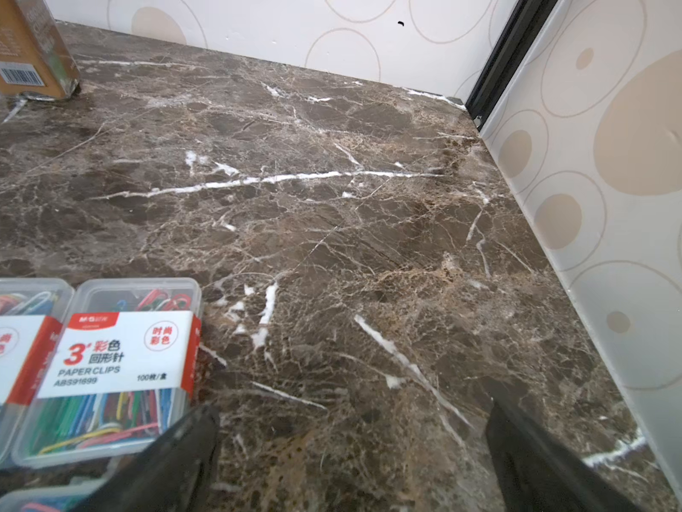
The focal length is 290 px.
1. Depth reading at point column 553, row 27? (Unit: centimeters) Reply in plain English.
Roughly 32.3 cm.
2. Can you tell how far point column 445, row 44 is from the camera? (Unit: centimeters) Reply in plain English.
37.0 cm or so.
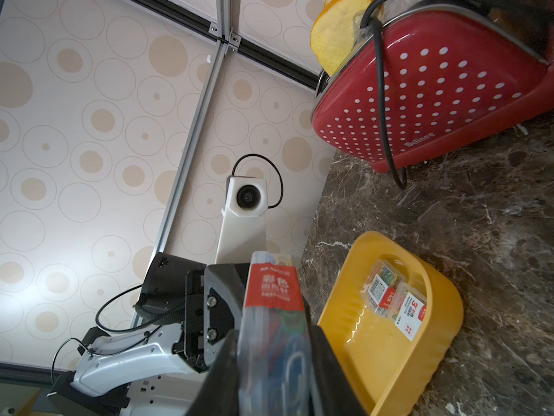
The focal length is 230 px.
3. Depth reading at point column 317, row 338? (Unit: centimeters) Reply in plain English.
Roughly 8.5 cm.
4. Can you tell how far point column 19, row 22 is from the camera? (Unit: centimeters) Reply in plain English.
56.8 cm or so.
